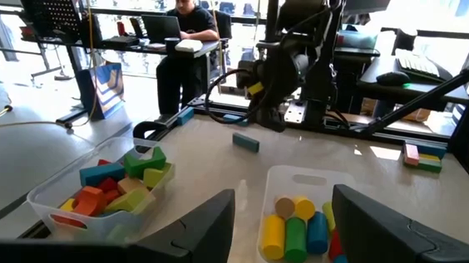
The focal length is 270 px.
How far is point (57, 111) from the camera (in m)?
2.887
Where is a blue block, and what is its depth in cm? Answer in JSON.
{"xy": [92, 174], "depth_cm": 41.3}
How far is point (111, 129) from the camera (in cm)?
262.4
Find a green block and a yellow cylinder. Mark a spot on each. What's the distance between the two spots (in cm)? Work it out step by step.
Green block: at (135, 165), depth: about 42.6 cm
Yellow cylinder: at (273, 236), depth: about 37.5 cm
Difference in the image plane: about 23.6 cm
Depth difference = 42.6 - 37.5 = 5.1 cm
Distance = sqrt(difference in the image plane^2 + depth difference^2) = sqrt(23.6^2 + 5.1^2) = 24.1 cm
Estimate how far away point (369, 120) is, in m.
0.772
